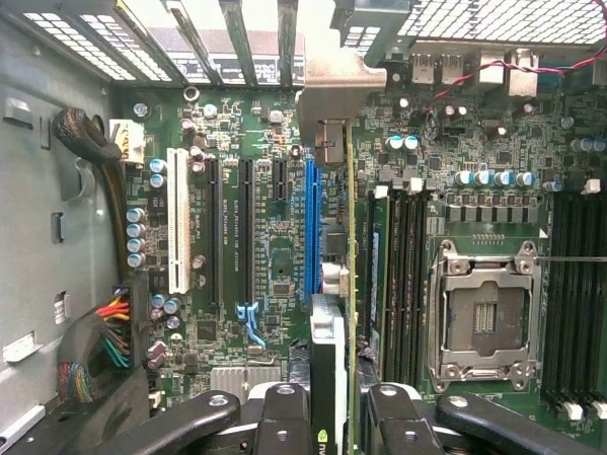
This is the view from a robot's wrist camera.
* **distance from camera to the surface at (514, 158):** 256 mm
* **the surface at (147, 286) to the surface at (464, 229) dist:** 204 mm
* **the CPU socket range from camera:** 260 mm
